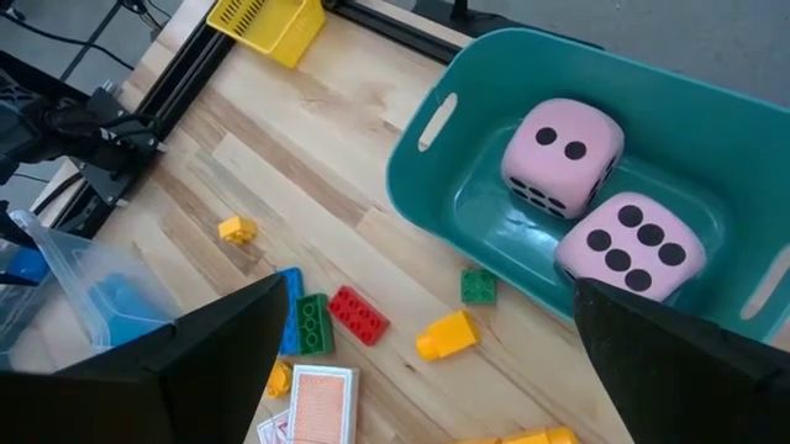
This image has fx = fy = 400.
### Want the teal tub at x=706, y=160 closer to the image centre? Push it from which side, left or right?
Right.

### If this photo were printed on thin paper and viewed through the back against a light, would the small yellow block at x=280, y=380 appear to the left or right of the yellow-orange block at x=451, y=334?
Right.

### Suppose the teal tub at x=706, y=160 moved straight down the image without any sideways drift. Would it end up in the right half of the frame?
Yes.

